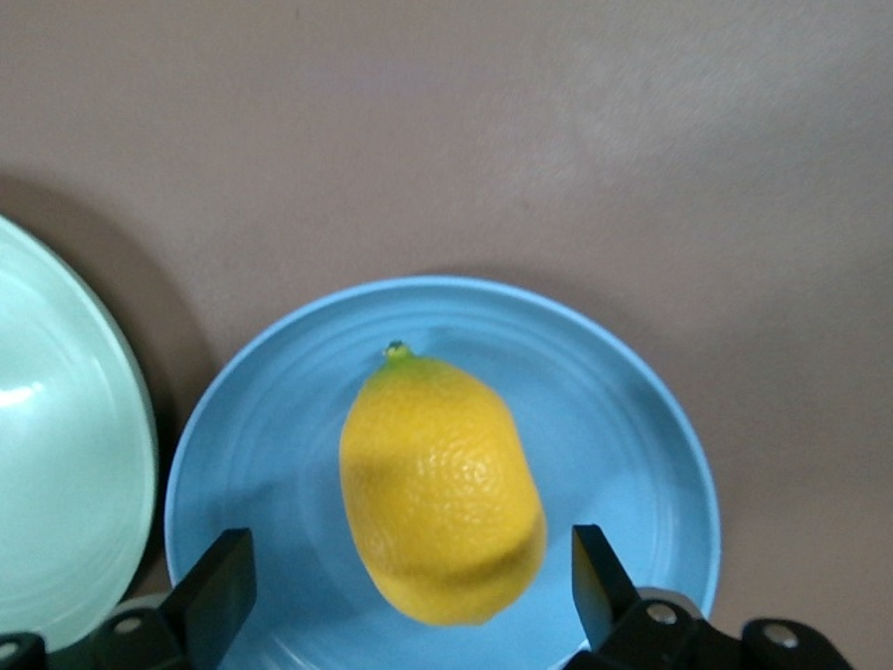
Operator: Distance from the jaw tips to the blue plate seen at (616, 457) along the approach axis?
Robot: ~0.033 metres.
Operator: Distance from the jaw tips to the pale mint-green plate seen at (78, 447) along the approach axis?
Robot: ~0.046 metres.
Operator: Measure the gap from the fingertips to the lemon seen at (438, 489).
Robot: ~0.023 metres.
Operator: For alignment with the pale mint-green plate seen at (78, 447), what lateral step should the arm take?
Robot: Left by 0.132 metres.
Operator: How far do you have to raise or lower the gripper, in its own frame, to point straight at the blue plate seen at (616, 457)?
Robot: Up by 0.012 metres.
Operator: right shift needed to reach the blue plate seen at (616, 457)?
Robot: Yes.
